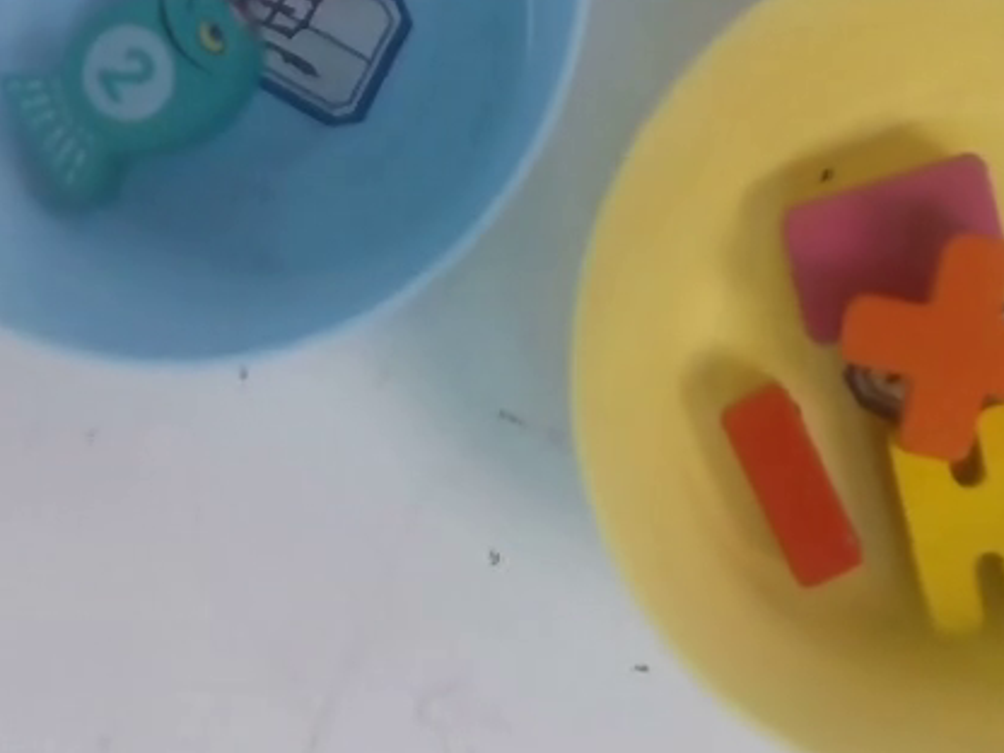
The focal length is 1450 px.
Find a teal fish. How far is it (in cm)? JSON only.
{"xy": [124, 71], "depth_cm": 24.2}
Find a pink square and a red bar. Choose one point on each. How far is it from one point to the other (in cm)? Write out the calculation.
Pink square: pixel (867, 235), depth ≈ 23.1 cm
Red bar: pixel (790, 486), depth ≈ 24.0 cm
Difference in the image plane ≈ 4.2 cm
Depth difference = 24.0 - 23.1 = 0.9 cm
Total distance = √(difference in the image plane² + depth difference²) = √(4.2² + 0.9²) = 4.3 cm
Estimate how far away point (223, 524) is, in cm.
26.0
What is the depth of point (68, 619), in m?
0.264
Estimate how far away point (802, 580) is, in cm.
24.1
